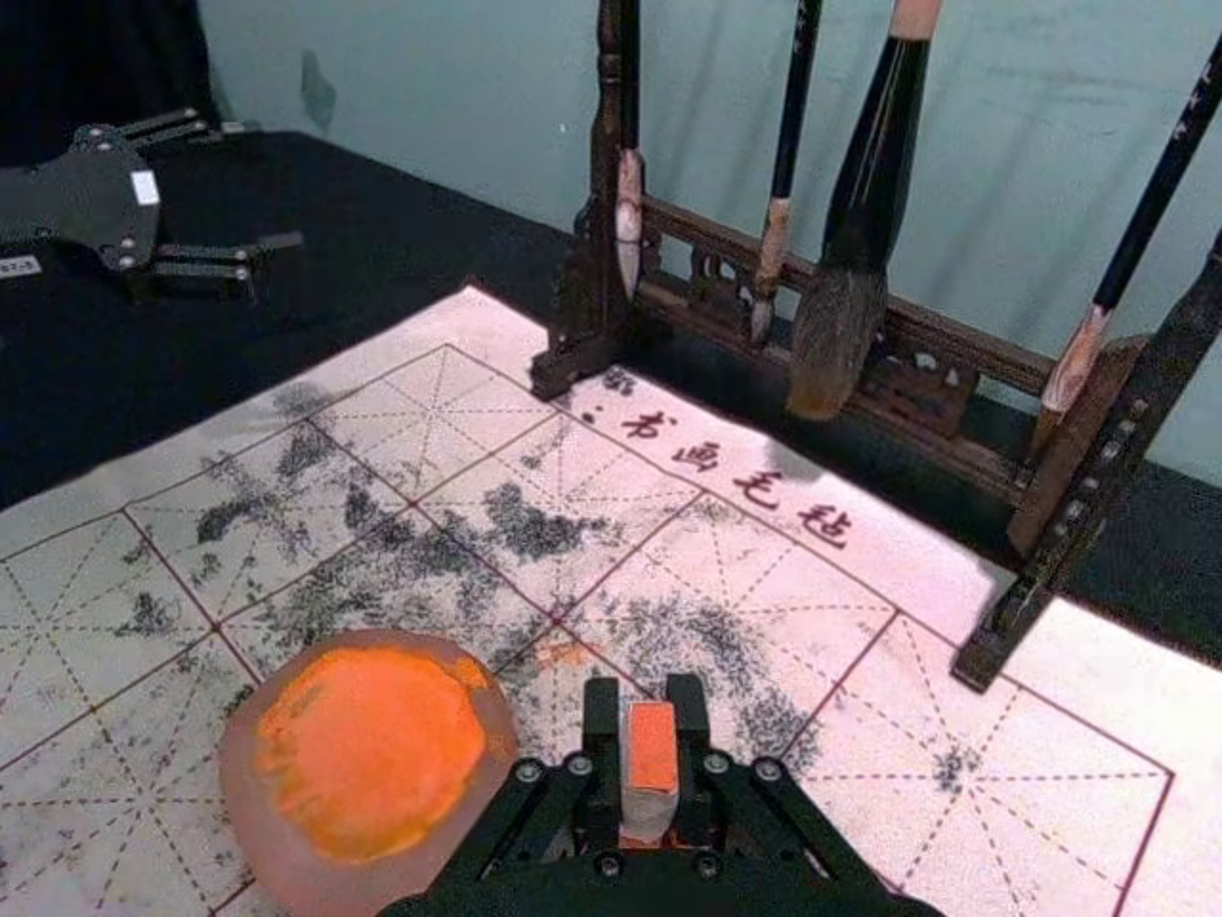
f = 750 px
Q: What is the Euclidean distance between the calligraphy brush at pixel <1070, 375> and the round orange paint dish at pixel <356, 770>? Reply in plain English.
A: Straight-line distance, the calligraphy brush at pixel <1070, 375> to the round orange paint dish at pixel <356, 770>: 263 mm.
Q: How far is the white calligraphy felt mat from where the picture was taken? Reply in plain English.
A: The distance from the camera to the white calligraphy felt mat is 373 mm.
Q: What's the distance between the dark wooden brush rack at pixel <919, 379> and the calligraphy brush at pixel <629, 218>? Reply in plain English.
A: The dark wooden brush rack at pixel <919, 379> and the calligraphy brush at pixel <629, 218> sit about 151 mm from each other.
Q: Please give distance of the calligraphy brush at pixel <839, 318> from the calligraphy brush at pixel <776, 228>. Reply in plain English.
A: The Euclidean distance from the calligraphy brush at pixel <839, 318> to the calligraphy brush at pixel <776, 228> measures 49 mm.
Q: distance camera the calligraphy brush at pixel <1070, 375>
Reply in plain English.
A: The distance between the lens and the calligraphy brush at pixel <1070, 375> is 236 mm.
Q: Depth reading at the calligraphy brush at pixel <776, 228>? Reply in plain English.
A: Measured from the camera, the calligraphy brush at pixel <776, 228> is 297 mm away.
